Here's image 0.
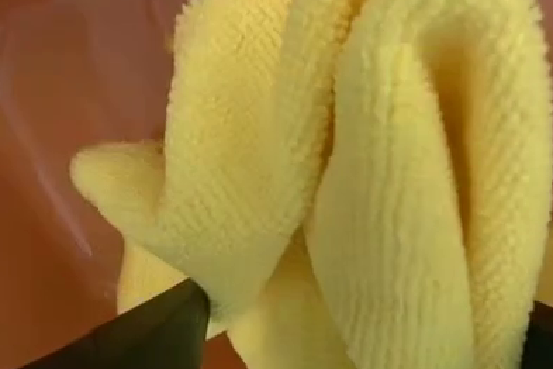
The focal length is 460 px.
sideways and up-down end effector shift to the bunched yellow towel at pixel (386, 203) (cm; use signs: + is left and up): -0.3, 3.3
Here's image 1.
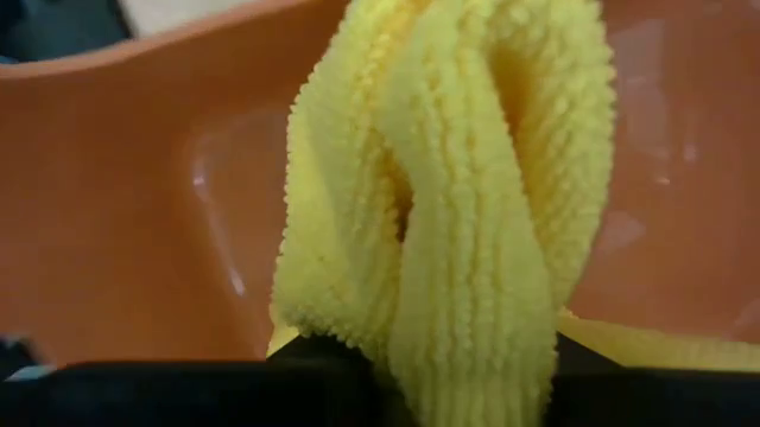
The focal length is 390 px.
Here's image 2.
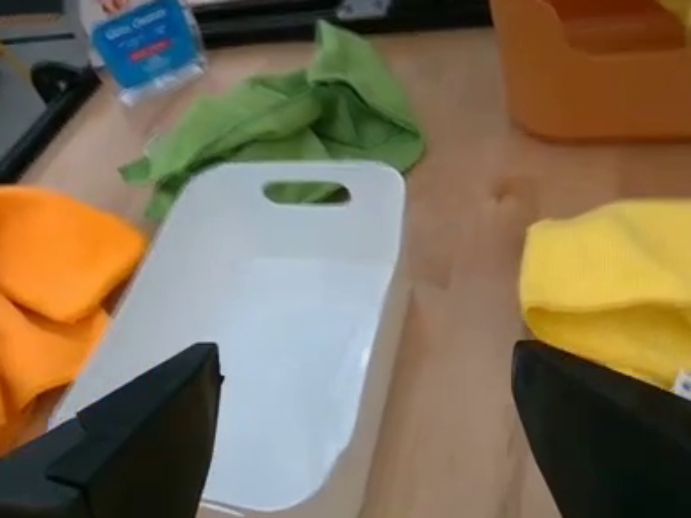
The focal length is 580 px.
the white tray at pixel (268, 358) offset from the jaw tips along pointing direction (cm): 22.1
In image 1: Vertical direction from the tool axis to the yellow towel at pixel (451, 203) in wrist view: up
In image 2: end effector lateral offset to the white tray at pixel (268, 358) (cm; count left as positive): 3.6
